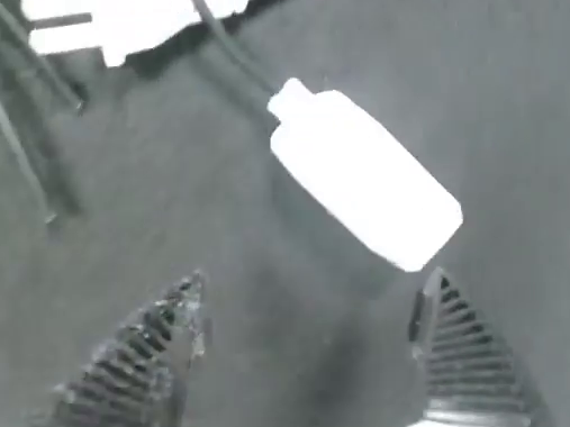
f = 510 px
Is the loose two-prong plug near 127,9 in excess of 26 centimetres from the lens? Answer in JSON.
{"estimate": false}
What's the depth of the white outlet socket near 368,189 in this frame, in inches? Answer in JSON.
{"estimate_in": 5.1}
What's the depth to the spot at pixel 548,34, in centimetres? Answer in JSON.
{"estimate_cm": 16.3}
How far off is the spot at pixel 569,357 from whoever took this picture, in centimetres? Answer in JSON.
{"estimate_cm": 19.2}
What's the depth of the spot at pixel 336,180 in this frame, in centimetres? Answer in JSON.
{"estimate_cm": 12.9}
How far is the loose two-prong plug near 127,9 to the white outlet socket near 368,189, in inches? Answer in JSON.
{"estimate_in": 2.8}
